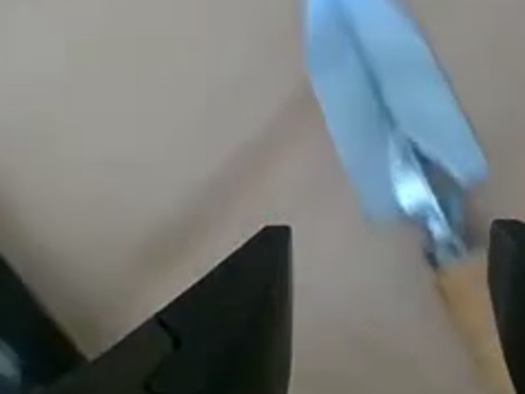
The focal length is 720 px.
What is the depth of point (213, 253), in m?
0.21
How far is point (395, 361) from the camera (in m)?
0.20
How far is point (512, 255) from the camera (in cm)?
9.4
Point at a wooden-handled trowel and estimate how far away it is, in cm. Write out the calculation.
Location: (379, 102)
Endpoints: (365, 214), (484, 155)
Size in pixels = sqrt((484 - 365)^2 + (214 - 155)^2) = 133 px
Real size: about 3.6 cm
Depth = focal length * real size / size in pixels = 720 * 3.6 / 133 = 19.5 cm
